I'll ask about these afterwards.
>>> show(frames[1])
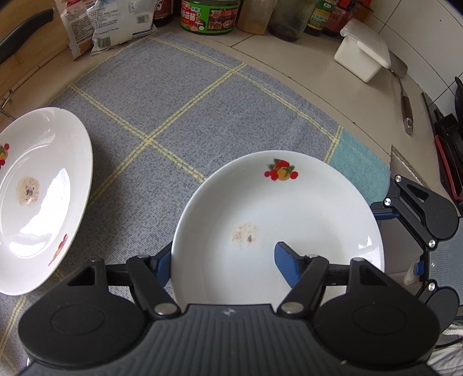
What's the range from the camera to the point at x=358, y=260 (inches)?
3.4 inches
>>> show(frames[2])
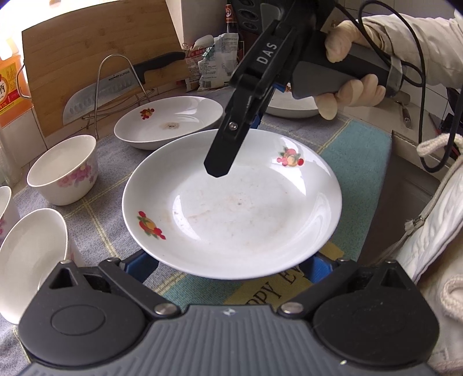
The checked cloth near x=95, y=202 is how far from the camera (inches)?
8.8 inches
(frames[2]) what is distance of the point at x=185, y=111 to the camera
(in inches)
14.9 inches
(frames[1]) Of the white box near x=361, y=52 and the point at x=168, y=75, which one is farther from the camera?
The white box near x=361, y=52
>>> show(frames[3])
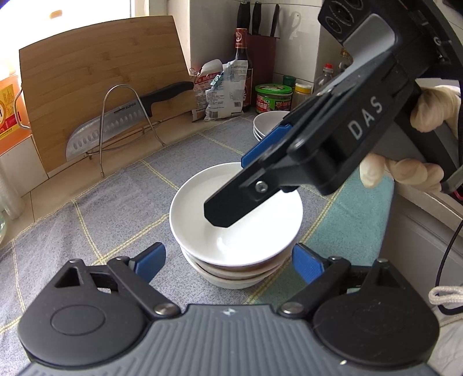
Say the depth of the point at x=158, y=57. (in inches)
14.7 inches
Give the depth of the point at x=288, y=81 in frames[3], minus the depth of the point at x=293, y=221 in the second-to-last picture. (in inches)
15.4 inches
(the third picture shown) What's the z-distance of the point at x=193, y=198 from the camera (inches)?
8.1 inches
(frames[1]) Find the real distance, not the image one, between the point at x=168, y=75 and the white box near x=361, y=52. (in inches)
13.2 inches
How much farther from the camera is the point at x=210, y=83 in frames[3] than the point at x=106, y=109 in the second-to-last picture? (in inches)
5.9 inches
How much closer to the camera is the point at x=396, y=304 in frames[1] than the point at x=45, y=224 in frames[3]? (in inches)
8.0 inches
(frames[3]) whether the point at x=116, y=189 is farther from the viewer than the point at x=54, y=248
Yes
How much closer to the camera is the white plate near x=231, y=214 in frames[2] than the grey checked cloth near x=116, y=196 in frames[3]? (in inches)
5.4 inches
